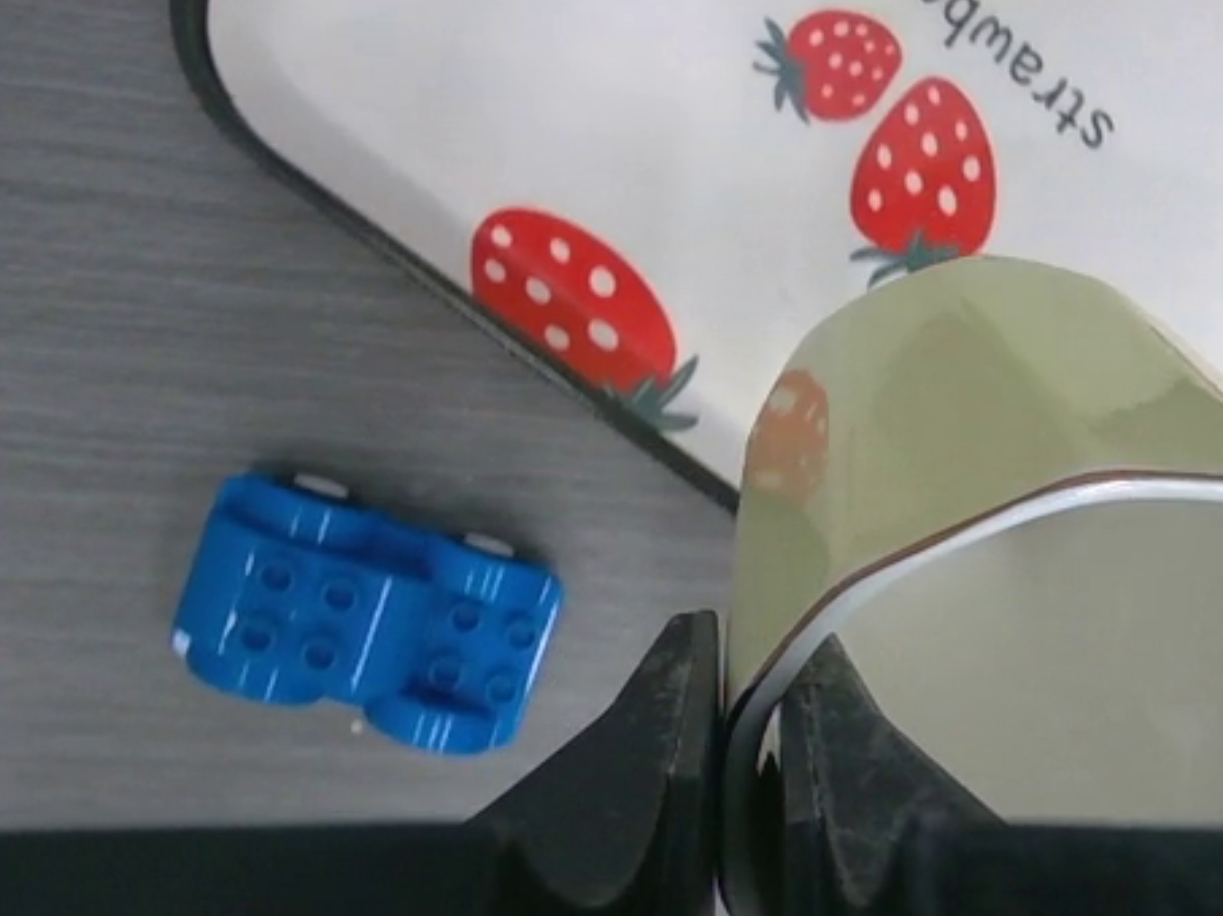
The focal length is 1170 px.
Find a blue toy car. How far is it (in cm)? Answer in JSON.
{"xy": [387, 617], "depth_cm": 30.3}
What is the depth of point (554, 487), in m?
0.342
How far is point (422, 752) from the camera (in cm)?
34.3
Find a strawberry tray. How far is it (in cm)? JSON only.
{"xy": [681, 82], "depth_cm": 33.5}
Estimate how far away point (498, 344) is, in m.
0.335
